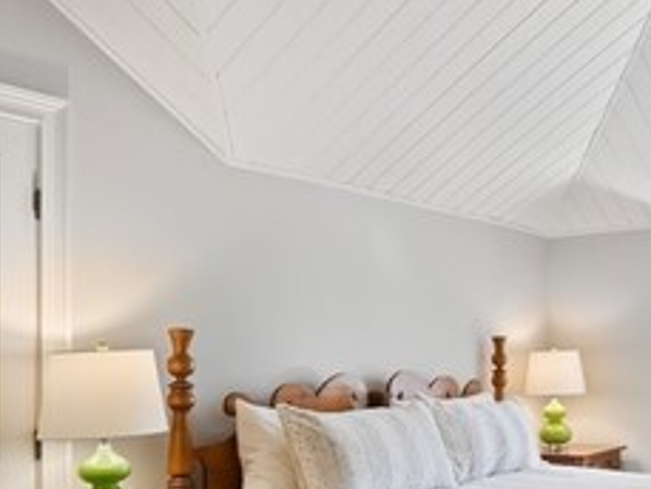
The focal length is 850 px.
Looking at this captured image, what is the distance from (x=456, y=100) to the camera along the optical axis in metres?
3.90

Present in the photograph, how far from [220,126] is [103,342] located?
953mm

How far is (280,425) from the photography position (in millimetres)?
3415

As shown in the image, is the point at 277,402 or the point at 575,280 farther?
the point at 575,280

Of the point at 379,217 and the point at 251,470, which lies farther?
the point at 379,217

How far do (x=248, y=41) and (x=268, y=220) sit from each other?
890 mm

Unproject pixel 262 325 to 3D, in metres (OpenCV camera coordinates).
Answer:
(-0.24, 0.36, 3.82)

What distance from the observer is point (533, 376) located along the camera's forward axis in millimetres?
5111

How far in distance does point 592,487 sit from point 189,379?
5.63 ft

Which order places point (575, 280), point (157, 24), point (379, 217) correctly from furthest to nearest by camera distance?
1. point (575, 280)
2. point (379, 217)
3. point (157, 24)

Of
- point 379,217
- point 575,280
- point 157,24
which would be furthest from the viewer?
point 575,280

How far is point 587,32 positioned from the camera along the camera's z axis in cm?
367

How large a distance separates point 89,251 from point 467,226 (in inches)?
92.5

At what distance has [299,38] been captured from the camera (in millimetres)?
3313

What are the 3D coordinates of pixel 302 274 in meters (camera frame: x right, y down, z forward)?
(-0.08, 0.15, 4.03)

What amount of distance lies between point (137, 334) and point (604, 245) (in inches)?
126

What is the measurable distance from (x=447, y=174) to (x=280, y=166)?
963 mm

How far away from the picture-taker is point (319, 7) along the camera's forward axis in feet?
10.5

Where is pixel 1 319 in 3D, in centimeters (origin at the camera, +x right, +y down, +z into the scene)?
(-99, 26, 303)

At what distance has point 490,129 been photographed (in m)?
4.18

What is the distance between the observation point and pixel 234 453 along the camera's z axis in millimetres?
3539

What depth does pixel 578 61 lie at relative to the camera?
3.85 metres
